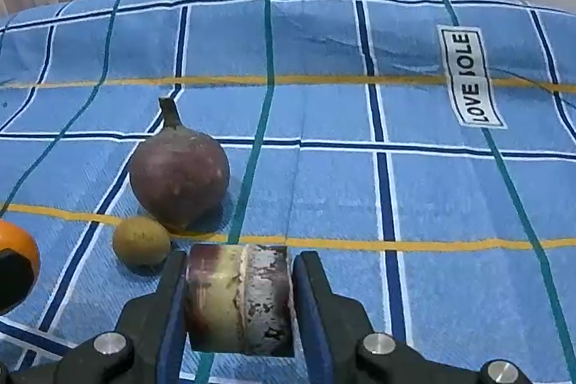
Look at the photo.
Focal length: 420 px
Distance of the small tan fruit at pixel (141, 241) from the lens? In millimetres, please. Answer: 184 mm
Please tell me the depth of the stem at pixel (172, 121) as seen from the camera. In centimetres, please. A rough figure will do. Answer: 21 cm
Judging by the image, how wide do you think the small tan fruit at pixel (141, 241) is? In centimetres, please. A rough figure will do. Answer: 3 cm
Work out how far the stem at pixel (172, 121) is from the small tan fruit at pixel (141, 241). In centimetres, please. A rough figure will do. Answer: 6 cm
